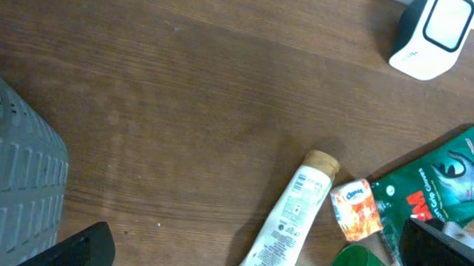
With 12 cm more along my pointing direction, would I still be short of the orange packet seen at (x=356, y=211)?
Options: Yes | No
Yes
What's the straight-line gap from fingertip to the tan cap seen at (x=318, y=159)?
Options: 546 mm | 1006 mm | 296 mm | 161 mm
296 mm
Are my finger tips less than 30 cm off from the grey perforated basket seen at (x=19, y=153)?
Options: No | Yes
Yes
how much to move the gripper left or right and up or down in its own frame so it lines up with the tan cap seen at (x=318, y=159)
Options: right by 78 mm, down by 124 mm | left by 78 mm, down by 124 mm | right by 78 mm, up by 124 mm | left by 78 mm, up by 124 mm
right by 78 mm, down by 124 mm
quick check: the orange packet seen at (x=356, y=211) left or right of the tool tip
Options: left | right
right
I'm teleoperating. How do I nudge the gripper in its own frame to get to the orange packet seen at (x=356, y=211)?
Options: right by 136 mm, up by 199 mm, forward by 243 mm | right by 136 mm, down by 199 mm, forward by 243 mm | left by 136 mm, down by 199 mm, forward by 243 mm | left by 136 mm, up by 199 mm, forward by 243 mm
right by 136 mm, down by 199 mm, forward by 243 mm
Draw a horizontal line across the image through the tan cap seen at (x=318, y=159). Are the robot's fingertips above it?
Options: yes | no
no
